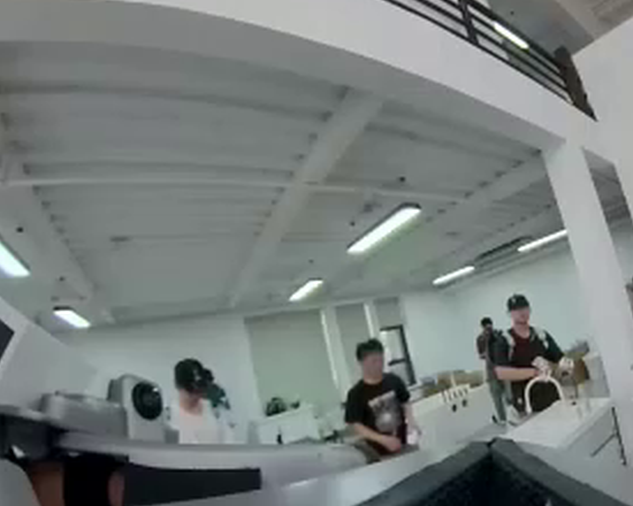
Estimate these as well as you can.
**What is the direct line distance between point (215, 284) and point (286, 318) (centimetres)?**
About 147.7 centimetres

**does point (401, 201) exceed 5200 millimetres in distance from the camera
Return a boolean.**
False

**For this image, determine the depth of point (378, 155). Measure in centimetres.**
About 258.3 centimetres

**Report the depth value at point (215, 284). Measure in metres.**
About 5.090 metres

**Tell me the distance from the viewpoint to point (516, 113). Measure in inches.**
About 67.6 inches

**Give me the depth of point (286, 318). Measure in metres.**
About 6.087 metres

